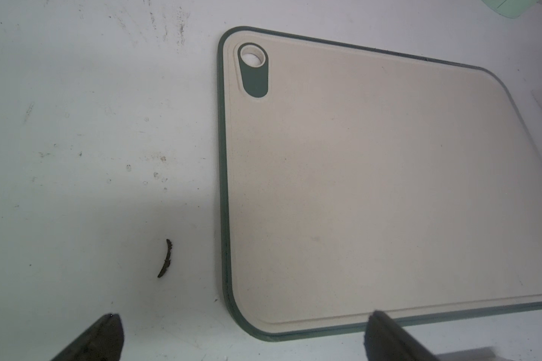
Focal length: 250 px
For the cutting board seen at [393, 205] versus the small dark scrap in the camera frame, the vertical direction is up.
The horizontal direction the cutting board seen at [393, 205] must move in the image to reach the small dark scrap is left.
